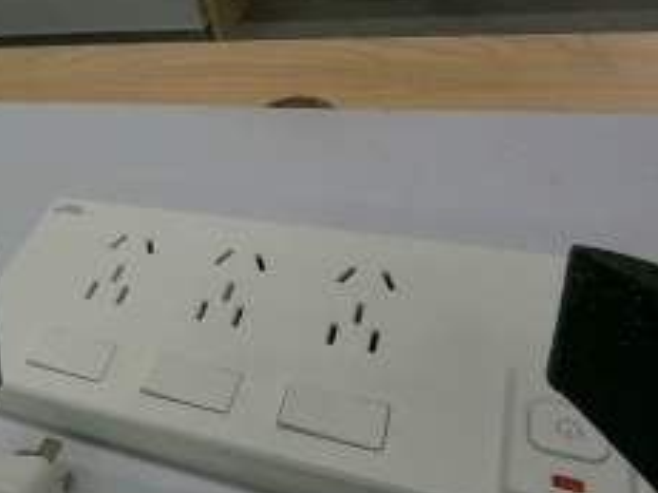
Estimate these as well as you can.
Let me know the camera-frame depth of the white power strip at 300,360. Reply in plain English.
From where the picture was taken, the white power strip at 300,360 is about 18.9 cm away.
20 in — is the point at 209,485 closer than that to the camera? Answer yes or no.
Yes
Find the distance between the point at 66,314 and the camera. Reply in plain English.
In this image, the depth of the point at 66,314 is roughly 20.6 cm.
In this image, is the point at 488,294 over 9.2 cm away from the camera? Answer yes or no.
Yes
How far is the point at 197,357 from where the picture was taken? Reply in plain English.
The depth of the point at 197,357 is 19.2 cm.
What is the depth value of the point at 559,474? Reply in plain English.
The estimated depth of the point at 559,474 from the camera is 16.3 cm.
